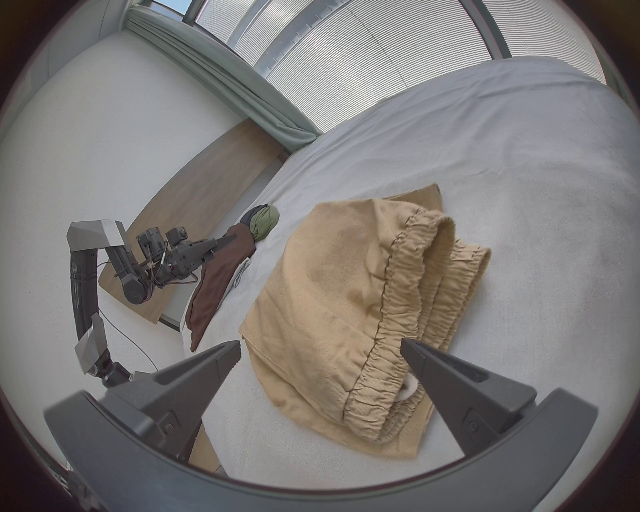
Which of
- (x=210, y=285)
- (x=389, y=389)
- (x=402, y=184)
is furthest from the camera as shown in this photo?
(x=210, y=285)

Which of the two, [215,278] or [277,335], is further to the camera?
[215,278]

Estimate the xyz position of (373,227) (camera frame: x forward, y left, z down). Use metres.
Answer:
(0.166, -0.054, -0.029)

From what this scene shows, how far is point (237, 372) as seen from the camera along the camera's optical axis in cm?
22.0

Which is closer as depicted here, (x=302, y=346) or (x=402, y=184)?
(x=302, y=346)

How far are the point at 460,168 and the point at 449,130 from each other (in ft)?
0.449

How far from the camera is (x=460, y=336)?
91mm

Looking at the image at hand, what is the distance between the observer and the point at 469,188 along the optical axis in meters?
0.140

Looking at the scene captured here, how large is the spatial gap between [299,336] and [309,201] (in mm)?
341

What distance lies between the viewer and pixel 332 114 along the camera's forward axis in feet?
3.250

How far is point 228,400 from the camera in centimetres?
19.3

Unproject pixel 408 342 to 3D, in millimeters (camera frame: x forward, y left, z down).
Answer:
(83, -50, 48)

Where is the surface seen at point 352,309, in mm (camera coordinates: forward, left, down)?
(139, -28, 44)

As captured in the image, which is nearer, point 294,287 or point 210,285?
point 294,287

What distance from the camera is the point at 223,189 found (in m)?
0.952

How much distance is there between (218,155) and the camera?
3.059ft

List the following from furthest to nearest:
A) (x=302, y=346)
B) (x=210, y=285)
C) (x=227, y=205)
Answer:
(x=227, y=205)
(x=210, y=285)
(x=302, y=346)

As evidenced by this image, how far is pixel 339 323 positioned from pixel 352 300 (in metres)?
0.024

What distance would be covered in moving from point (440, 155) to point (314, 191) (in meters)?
0.302

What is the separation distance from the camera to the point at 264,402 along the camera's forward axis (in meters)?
0.159

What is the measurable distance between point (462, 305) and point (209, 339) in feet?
1.559

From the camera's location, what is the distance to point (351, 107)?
2.995 feet
